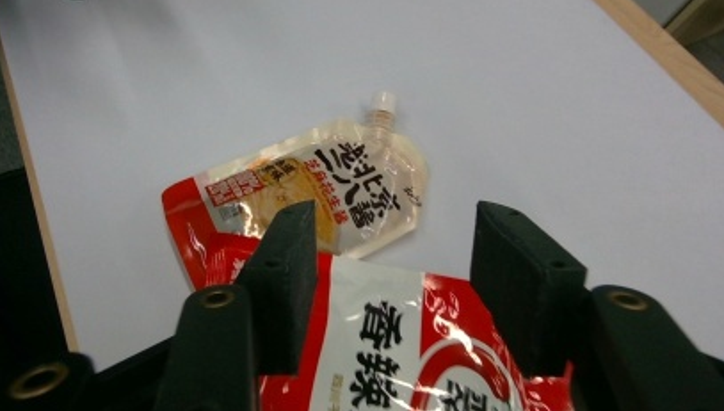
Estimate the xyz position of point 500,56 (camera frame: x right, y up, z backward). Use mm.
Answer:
(120, 130, -334)

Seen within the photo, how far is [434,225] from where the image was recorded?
25.2 centimetres

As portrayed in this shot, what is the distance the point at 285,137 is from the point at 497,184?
0.152 meters

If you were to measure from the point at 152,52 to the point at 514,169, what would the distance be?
27.9 centimetres

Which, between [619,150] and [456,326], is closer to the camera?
[456,326]

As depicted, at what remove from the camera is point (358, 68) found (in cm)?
30.3

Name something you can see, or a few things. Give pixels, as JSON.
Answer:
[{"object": "clear spouted pouch", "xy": [342, 184]}]

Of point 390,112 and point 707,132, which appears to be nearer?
point 390,112

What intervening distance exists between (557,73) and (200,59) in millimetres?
294

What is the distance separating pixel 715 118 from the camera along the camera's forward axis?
1.196ft

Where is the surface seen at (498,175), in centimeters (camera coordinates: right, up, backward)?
(9.8, 2.2, -27.7)

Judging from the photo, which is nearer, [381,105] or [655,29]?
[381,105]

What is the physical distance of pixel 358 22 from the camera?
1.073 feet

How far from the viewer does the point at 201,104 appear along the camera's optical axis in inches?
10.54

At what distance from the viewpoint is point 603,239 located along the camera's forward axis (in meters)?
0.266

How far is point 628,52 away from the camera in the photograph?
361mm

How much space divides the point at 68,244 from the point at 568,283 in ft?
0.815

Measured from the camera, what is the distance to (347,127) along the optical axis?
0.879 ft
